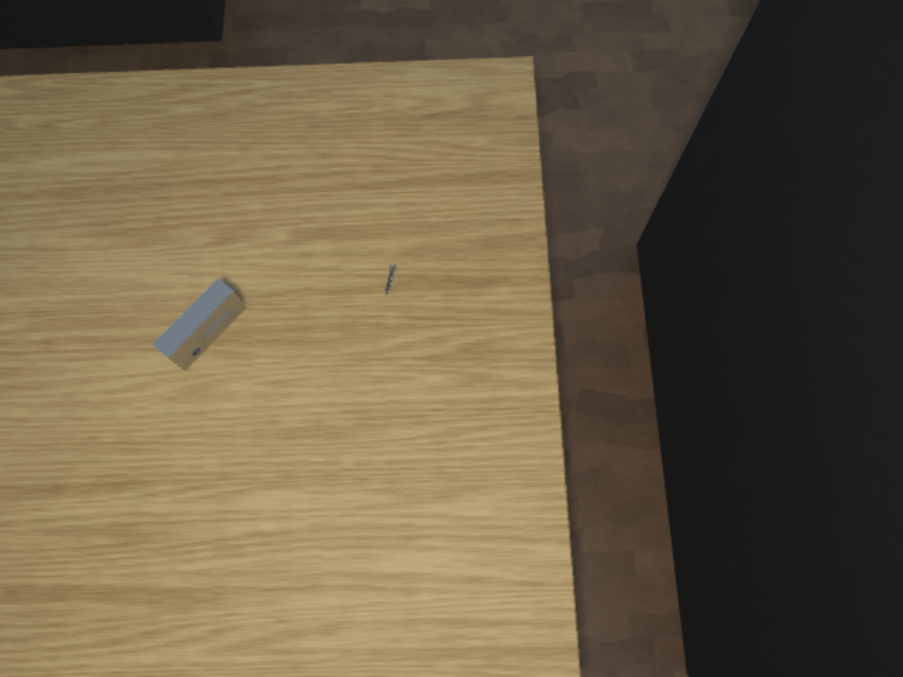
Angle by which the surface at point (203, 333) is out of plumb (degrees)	0
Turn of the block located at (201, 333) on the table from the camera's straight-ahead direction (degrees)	42
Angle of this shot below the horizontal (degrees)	72
